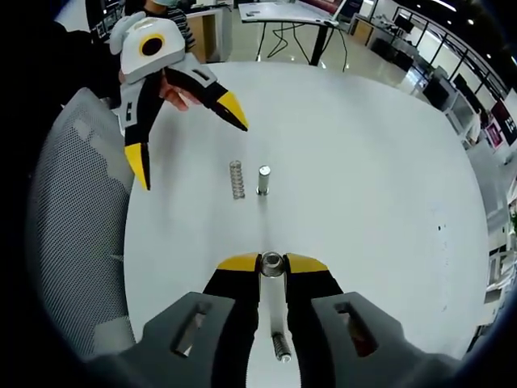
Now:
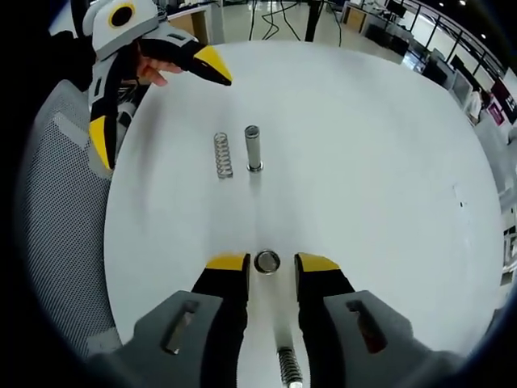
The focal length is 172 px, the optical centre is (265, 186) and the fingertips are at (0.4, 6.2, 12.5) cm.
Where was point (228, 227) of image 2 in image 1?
[240, 237]
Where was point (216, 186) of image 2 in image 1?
[230, 205]
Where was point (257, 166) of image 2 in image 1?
[264, 190]
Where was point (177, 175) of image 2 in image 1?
[197, 193]
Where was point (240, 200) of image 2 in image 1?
[250, 216]
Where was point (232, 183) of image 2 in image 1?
[244, 202]
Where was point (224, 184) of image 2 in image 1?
[238, 203]
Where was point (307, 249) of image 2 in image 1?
[297, 251]
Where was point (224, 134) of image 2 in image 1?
[239, 162]
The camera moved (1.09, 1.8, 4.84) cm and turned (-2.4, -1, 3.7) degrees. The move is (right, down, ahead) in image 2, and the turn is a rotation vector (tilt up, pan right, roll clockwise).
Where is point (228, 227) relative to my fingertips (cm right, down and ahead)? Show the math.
Same point in image 1: (240, 237)
Lens distortion: small
Corrected for the turn = (240, 237) rotated by (2.4, 1, -3.7) degrees = (246, 231)
Parallax in x = 246 - 228 = 18 px
Pixels from centre = 246 - 265 = -19 px
Depth = (focal length × move right - pixels from centre × move ahead) / parallax = (172 × 1.09 - (-19) × 4.84) / 18 = (187.48 - (-91.96)) / 18 = 279.44 / 18 = 15.5 cm
Right of the camera ≈ -3.5 cm
Down from the camera ≈ 3.9 cm
Offset = (right, down, depth) - fingertips = (-3.5, 3.9, 15.5) - (0.4, 6.2, 12.5) = (-3.9, -2.3, 3.0) cm
Between the fingers? no
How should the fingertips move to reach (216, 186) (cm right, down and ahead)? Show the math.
Same point in image 1: (230, 205)
Lens distortion: too large to triangulate
Depth ≈ 17.0 cm
Right of the camera ≈ -5.1 cm
Down from the camera ≈ 0.0 cm
Offset = (right, down, depth) - fingertips = (-5.1, 0.0, 17.0) - (0.4, 6.2, 12.5) = (-5.5, -6.2, 4.5) cm
Between the fingers? no
